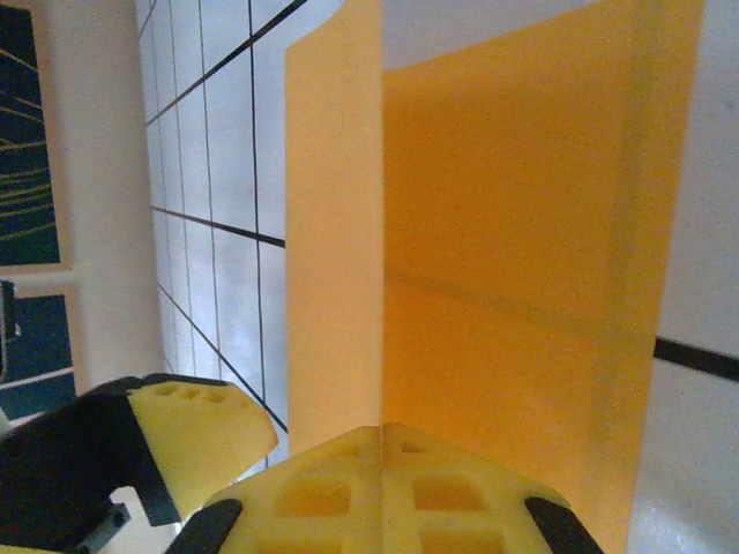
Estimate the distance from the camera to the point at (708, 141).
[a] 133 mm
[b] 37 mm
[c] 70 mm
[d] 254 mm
c
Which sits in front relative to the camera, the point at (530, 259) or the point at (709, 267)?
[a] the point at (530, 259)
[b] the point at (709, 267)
b
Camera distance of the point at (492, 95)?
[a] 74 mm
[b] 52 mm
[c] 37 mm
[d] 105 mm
d
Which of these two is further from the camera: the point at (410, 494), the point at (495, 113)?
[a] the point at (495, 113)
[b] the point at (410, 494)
a
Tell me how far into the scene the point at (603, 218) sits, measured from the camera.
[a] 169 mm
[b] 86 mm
b
